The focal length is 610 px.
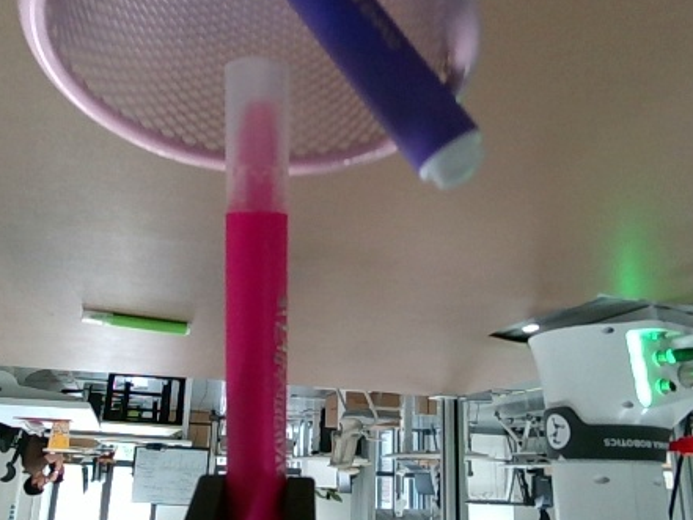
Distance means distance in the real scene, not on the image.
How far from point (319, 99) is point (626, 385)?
1.864ft

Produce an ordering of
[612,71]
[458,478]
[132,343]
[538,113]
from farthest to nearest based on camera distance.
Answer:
[458,478], [132,343], [538,113], [612,71]

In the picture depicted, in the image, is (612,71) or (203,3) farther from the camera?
(612,71)

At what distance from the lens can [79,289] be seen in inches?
24.26

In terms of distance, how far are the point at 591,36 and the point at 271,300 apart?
19.4 centimetres

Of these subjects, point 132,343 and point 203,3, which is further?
point 132,343

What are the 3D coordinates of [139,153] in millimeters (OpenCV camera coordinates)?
(-121, -62, 348)

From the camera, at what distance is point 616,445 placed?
0.61 meters

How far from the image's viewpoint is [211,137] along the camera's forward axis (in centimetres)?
16.0

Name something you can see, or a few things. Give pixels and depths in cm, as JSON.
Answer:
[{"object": "dark purple pen", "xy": [341, 32], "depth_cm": 12.2}, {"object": "magenta pen", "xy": [255, 330], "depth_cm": 13.5}]

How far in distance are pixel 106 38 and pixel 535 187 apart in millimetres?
302

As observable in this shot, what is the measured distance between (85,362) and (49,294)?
44.7 centimetres

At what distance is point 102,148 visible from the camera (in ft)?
1.12

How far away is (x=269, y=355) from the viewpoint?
136mm

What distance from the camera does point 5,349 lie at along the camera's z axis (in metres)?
0.95

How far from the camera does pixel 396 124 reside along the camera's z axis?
0.411ft

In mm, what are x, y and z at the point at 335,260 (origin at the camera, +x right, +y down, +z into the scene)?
(-10, 0, 512)

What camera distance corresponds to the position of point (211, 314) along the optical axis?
27.48 inches
